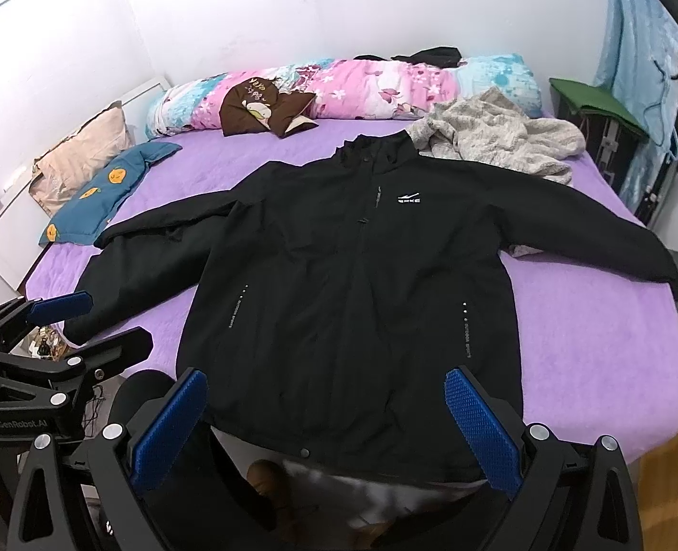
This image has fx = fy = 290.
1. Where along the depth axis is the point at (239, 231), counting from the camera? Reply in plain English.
Roughly 53.0 cm.
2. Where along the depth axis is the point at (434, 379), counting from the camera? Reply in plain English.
Roughly 34.0 cm.
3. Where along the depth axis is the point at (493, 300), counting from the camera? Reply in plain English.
Roughly 40.3 cm.
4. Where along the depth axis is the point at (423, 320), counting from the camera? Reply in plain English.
Roughly 39.8 cm.
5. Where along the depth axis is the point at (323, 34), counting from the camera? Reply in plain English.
Roughly 109.9 cm.
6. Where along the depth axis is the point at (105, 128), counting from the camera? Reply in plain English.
Roughly 97.9 cm.
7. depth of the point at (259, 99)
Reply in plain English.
I'd say 104.3 cm.
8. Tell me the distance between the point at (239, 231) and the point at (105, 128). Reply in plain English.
About 125.1 cm, straight-line.
